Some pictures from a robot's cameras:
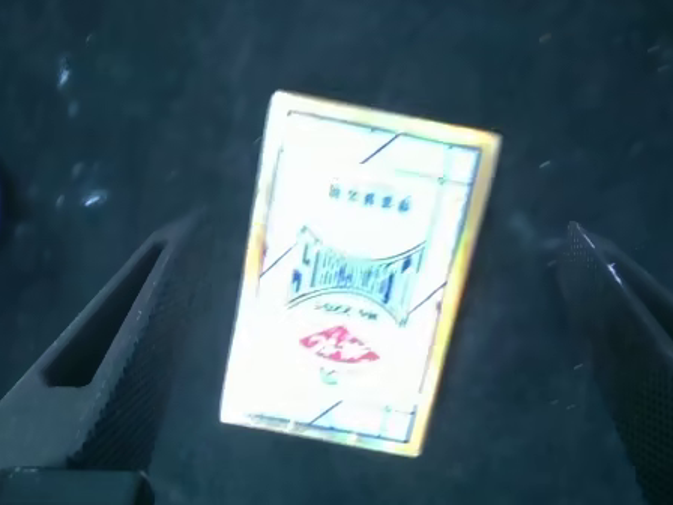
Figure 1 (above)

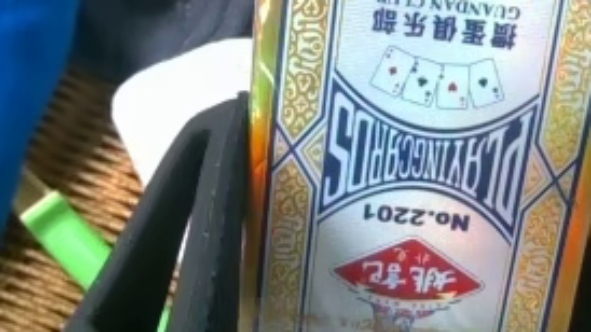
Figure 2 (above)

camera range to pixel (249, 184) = 0.125 meters
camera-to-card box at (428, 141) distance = 0.121 meters
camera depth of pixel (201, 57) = 0.230 meters
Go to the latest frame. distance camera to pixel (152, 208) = 0.109 meters
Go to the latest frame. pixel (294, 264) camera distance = 0.131 meters
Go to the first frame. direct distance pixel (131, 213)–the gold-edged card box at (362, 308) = 0.076 meters
